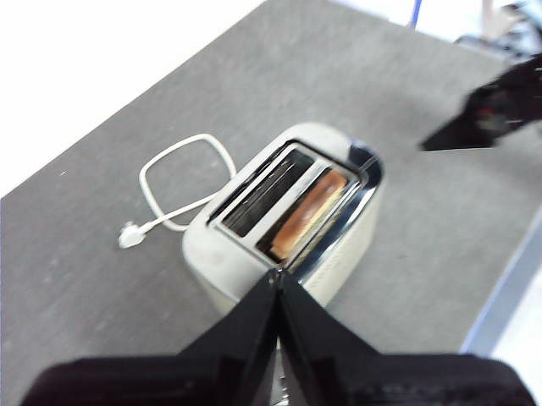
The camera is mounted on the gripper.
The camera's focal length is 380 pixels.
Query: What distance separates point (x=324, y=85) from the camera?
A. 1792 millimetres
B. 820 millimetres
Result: B.
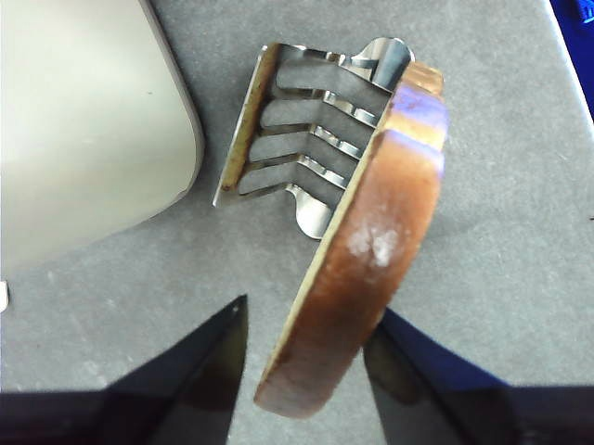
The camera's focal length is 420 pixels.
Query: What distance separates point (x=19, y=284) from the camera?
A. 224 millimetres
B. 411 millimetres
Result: B.
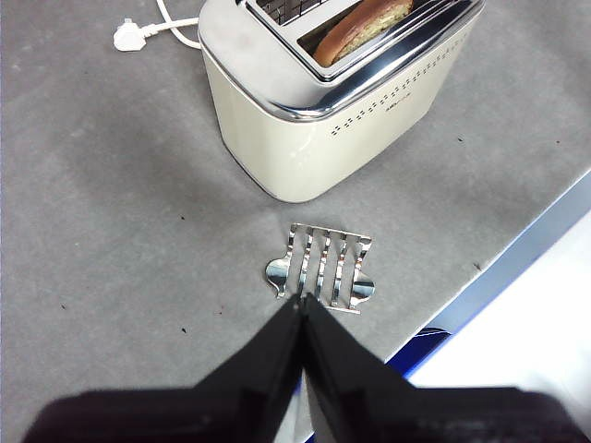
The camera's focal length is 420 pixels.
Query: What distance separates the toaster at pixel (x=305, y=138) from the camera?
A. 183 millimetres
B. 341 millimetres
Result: B.
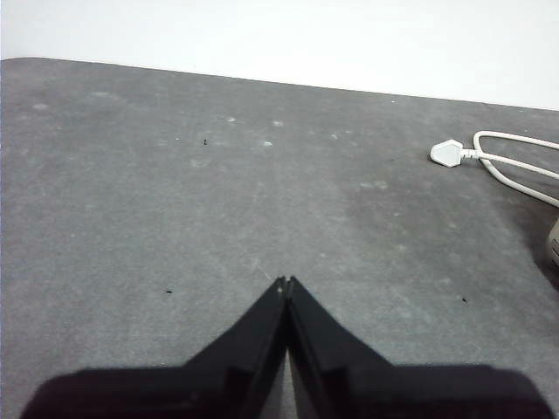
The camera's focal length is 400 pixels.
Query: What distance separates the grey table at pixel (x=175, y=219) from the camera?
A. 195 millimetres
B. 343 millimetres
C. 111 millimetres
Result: B.
